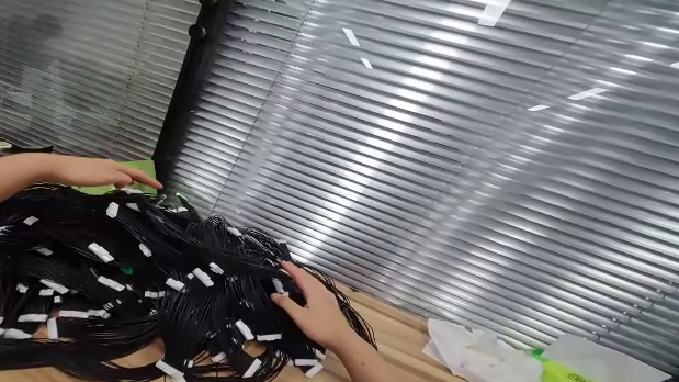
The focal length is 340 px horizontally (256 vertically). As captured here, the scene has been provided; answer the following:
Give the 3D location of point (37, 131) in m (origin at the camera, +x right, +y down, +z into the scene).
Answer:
(-0.785, -0.217, 0.768)

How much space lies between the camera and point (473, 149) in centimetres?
480.4

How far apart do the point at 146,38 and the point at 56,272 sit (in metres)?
0.637

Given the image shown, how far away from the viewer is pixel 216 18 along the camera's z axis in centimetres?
62.5

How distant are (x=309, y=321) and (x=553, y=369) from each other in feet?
1.511

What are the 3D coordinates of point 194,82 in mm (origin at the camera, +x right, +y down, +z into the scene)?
(-284, -279, 656)

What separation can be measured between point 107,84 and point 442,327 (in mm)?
947

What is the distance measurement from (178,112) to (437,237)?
252.0cm

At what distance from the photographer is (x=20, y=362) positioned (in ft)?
0.822

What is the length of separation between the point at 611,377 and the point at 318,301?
0.516 m

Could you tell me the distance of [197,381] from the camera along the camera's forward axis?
325mm

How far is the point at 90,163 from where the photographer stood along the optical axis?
1.068ft

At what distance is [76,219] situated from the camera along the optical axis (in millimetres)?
362

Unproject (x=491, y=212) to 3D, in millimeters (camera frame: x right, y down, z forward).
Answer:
(1327, 289, 3621)

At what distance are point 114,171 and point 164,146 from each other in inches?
14.60

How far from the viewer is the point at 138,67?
2.192 ft

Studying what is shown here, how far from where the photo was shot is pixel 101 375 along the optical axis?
0.278m

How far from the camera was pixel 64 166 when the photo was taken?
29.3 centimetres
